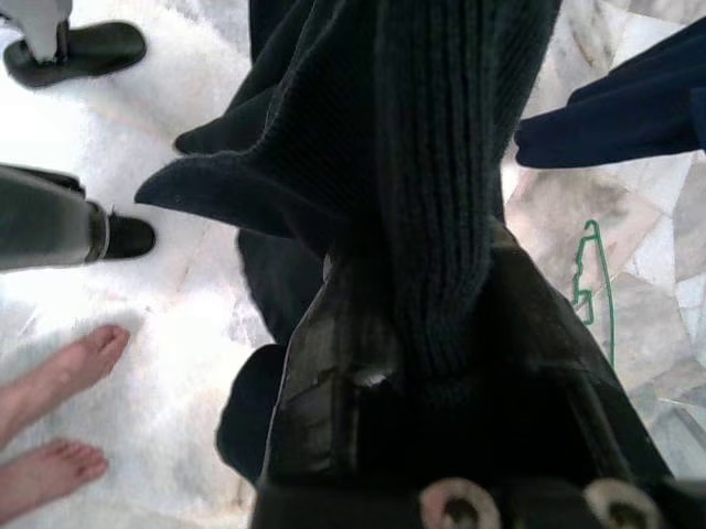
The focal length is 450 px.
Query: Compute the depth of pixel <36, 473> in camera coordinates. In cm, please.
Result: Around 67.8 cm
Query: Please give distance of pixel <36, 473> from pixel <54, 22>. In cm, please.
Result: Around 63.9 cm
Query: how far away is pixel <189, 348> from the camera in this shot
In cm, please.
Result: Around 75.3 cm
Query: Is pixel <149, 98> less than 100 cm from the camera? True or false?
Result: True
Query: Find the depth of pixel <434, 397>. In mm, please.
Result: Around 61 mm
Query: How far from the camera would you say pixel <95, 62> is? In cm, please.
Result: Around 64.5 cm
